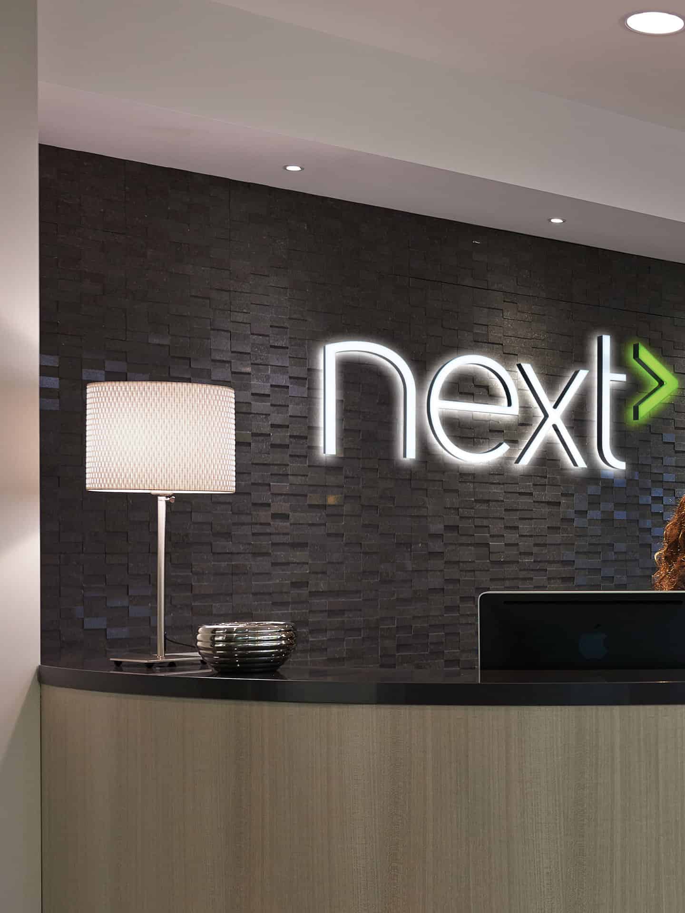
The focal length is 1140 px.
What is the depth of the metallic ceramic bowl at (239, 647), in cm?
251.8
